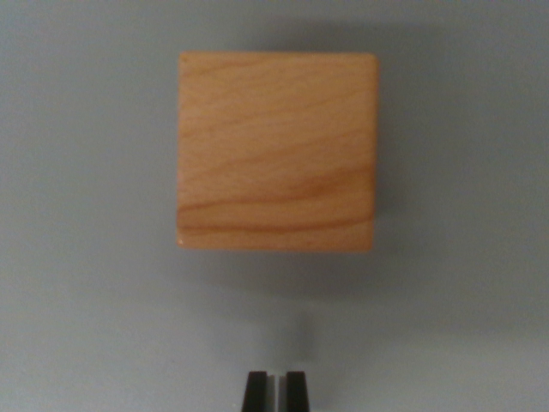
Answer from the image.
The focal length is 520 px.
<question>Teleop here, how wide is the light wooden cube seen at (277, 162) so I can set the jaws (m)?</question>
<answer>0.043 m</answer>
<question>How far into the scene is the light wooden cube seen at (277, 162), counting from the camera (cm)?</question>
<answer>11.6 cm</answer>
